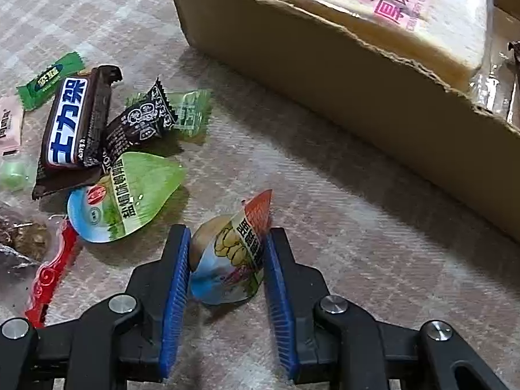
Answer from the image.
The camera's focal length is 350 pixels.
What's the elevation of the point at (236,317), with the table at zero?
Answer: 0.0 inches
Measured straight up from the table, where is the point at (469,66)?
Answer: 1.3 inches
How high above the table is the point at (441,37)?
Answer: 1.4 inches
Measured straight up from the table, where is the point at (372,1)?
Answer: 1.6 inches
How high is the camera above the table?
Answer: 5.4 inches
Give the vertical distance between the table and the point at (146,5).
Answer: 0.0 inches
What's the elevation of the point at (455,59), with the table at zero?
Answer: 1.4 inches
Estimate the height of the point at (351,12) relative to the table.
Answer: 1.4 inches
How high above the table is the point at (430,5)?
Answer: 1.6 inches
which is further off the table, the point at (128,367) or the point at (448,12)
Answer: the point at (128,367)
